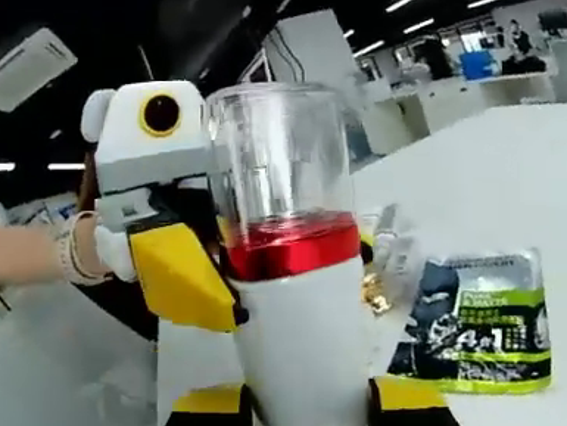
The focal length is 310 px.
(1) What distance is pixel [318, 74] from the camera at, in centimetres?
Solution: 429.5
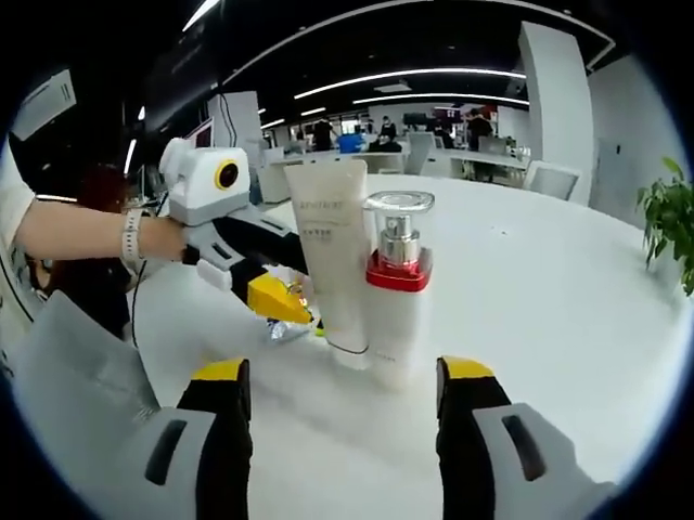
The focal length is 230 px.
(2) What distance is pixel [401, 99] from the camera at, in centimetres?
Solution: 459.5
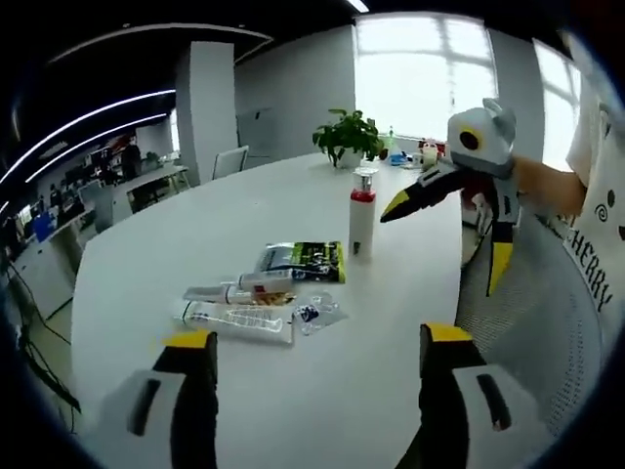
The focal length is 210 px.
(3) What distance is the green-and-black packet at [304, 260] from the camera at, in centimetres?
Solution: 38.1
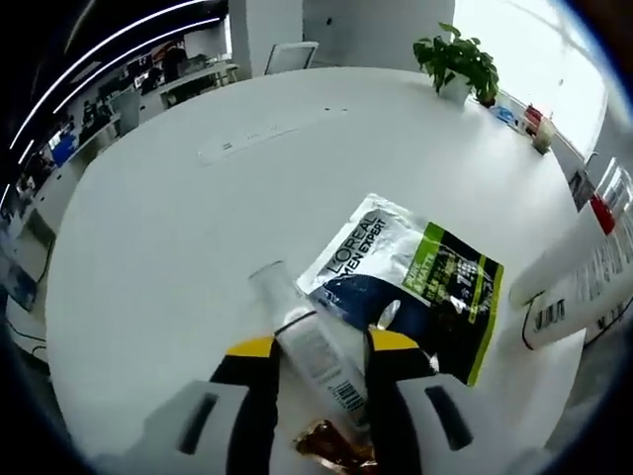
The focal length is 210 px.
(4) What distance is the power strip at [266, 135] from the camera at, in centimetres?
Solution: 28.0
